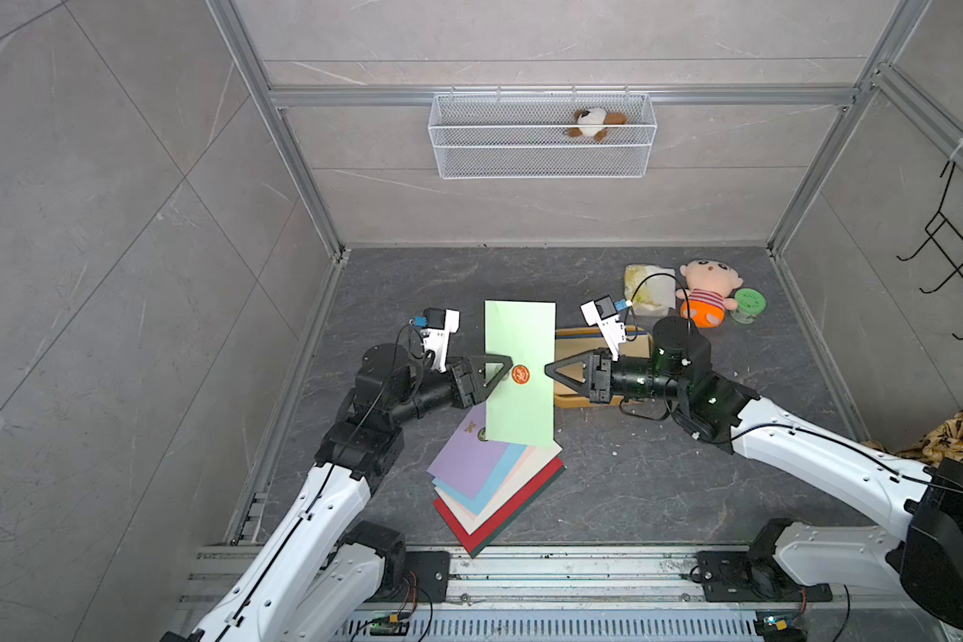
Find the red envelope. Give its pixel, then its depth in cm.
(475, 542), 77.9 cm
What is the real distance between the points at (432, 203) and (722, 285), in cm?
72.3
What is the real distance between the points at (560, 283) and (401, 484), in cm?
57.1
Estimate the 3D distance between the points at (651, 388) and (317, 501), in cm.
42.1
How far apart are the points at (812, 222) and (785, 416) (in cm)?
81.8
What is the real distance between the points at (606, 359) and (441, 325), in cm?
24.0
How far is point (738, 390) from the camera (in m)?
0.589
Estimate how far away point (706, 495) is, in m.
0.837
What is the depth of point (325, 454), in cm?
53.8
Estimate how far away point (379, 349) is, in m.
0.592
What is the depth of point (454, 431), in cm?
90.8
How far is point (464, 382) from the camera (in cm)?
63.5
